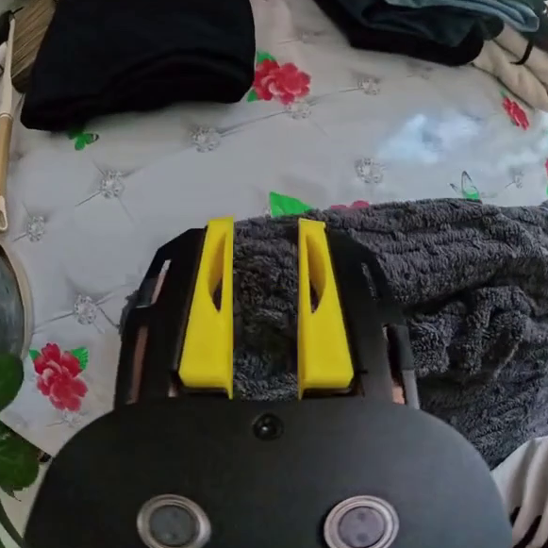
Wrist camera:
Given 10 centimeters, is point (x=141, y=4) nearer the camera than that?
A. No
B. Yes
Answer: A. No
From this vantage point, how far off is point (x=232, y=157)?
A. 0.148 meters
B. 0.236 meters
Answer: B. 0.236 meters
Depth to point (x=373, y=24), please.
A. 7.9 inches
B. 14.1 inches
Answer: A. 7.9 inches
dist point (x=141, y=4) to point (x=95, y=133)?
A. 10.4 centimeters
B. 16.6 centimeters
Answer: B. 16.6 centimeters
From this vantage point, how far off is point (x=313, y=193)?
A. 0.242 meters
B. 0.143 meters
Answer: A. 0.242 meters
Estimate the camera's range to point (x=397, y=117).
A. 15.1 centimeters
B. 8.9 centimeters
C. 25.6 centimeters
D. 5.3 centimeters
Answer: C. 25.6 centimeters
